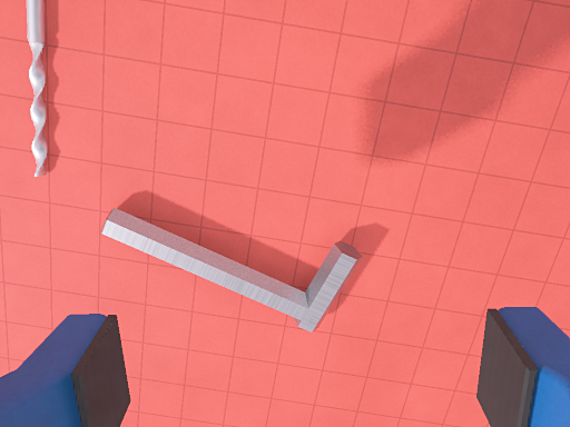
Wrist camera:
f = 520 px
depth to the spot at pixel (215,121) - 14 cm.
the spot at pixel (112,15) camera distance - 13 cm.
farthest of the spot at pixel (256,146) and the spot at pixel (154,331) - The spot at pixel (154,331).
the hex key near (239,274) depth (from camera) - 15 cm.
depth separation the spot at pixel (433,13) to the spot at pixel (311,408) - 5 cm.
